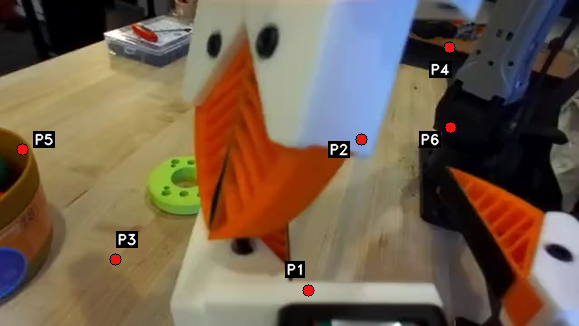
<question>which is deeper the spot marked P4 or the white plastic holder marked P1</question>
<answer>The spot marked P4</answer>
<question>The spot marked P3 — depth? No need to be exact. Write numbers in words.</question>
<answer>Thirty-one centimetres</answer>
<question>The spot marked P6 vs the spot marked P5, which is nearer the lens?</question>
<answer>The spot marked P5</answer>
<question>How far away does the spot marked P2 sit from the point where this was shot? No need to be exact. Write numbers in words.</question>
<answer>Eleven centimetres</answer>
